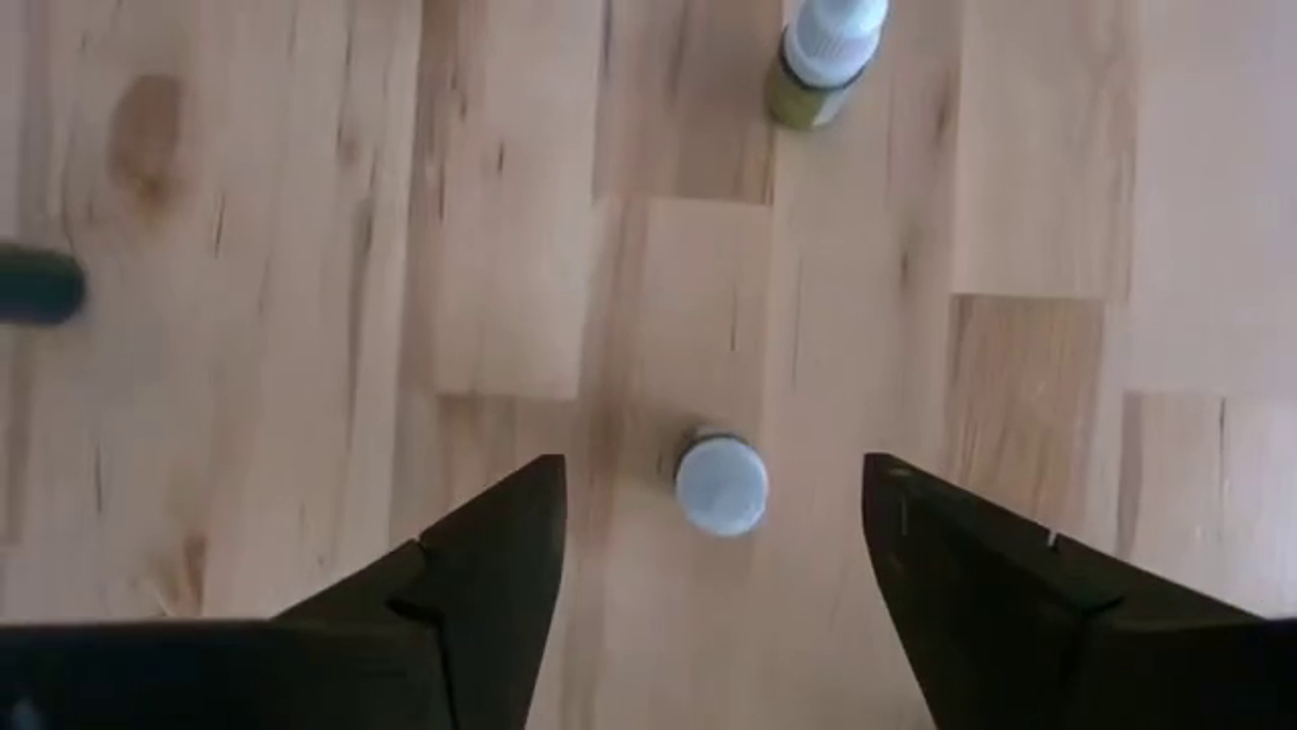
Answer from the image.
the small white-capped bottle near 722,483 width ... 0.7 in
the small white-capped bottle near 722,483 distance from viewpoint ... 4.9 in
